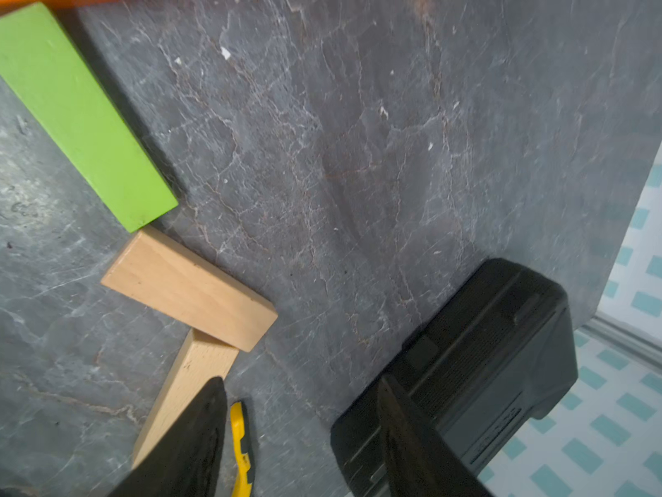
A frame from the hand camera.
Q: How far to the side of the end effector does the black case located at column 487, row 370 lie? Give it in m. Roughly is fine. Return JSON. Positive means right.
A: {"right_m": 0.15}
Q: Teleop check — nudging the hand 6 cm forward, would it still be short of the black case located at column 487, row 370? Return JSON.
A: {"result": true}
